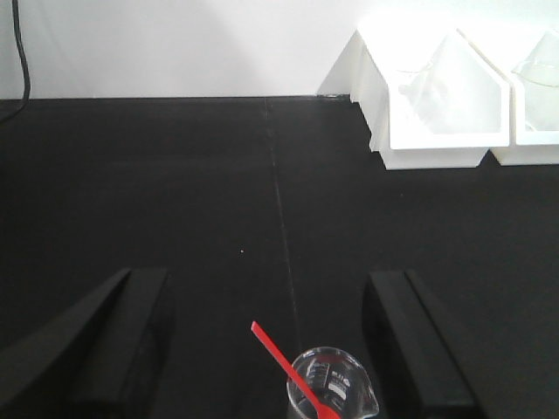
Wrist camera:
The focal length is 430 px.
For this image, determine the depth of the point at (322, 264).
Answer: 473 millimeters.
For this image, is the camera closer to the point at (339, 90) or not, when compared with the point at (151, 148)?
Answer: No.
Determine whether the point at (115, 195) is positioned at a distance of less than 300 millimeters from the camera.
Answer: No.
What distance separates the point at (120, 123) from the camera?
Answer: 667 millimeters.
